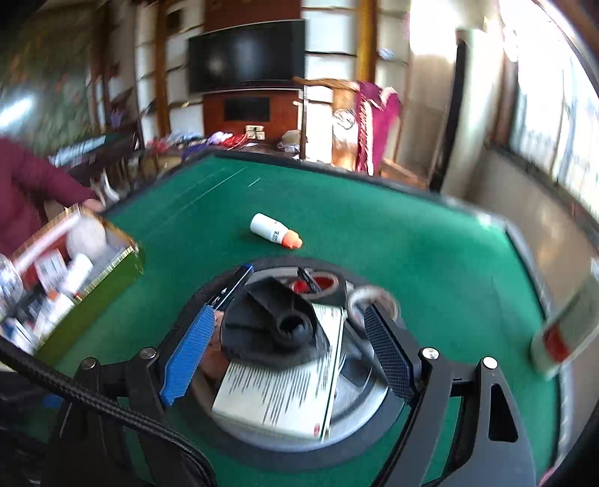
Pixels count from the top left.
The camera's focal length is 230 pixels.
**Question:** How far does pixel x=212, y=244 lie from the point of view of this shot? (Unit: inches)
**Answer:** ~11.8 inches

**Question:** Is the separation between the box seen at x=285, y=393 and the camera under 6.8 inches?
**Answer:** yes

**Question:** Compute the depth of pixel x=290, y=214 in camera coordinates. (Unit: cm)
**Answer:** ~36.0 centimeters

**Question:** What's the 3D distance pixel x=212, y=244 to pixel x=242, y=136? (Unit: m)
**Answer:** ~2.023 meters

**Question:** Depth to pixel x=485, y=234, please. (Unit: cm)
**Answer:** ~34.7 centimeters

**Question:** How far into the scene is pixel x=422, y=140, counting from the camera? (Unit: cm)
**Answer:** ~149.3 centimeters

